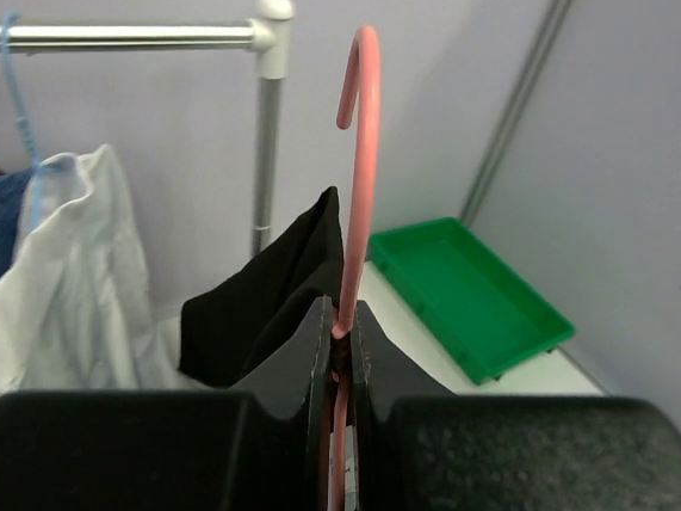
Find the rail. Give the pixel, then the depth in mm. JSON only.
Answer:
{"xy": [109, 37], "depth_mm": 310}

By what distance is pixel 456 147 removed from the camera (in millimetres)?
947

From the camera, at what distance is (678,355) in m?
0.790

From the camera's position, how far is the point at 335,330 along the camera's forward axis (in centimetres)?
11.2

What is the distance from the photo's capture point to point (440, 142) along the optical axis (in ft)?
2.995

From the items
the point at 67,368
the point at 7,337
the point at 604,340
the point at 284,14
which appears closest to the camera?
the point at 7,337

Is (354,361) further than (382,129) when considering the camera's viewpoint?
No

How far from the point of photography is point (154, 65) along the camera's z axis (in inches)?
21.34

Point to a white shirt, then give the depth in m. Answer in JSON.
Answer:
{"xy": [72, 256], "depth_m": 0.365}

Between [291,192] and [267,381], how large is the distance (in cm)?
72.1

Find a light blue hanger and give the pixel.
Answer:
(19, 114)

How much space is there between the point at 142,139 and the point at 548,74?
2.432ft

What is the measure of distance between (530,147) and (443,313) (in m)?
0.388

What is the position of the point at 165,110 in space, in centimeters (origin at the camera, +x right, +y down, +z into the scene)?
(-22.0, -18.2, 58.3)

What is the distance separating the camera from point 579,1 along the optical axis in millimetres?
803

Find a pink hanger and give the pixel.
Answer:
(363, 140)

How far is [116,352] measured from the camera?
42.4 cm

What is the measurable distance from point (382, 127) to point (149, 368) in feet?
1.724

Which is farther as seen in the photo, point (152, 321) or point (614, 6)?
point (614, 6)

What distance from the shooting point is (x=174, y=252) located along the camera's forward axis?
2.413ft

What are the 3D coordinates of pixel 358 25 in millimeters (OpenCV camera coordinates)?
(25, -325, 650)
